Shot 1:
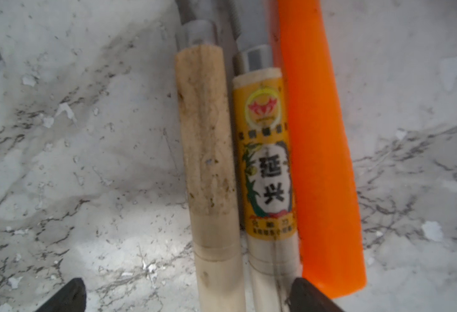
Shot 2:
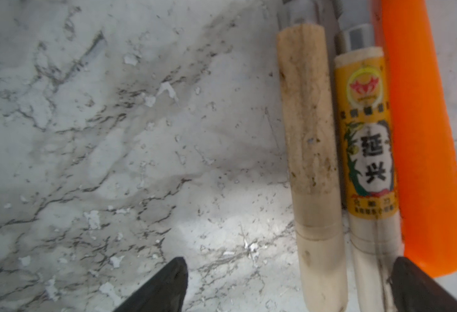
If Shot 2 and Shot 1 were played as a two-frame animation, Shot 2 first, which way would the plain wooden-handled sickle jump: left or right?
Left
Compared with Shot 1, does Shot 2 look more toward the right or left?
Left
